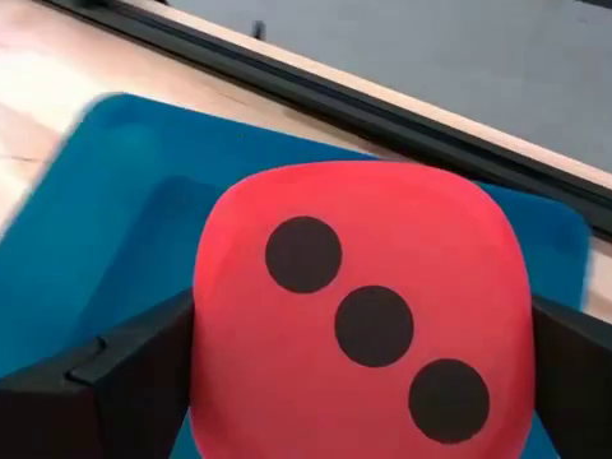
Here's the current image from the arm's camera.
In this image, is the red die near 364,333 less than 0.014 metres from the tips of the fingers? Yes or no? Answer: No.
